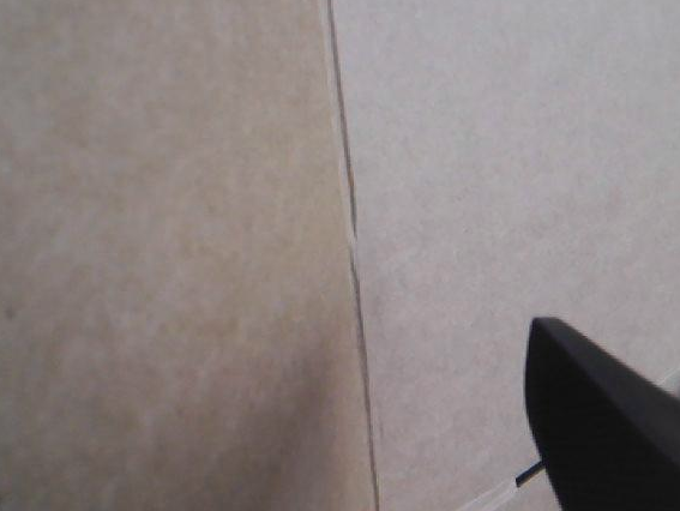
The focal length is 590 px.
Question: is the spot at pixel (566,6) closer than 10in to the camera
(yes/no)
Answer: yes

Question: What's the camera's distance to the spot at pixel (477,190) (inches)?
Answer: approximately 6.9in

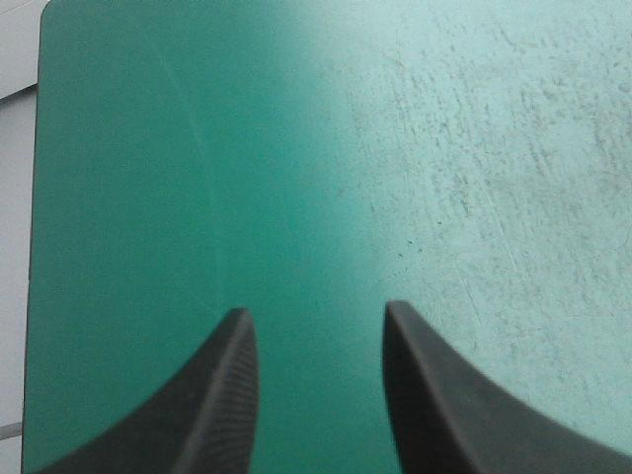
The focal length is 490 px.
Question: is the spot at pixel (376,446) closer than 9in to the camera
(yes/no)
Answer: no

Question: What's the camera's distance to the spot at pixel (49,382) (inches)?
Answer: approximately 17.3in

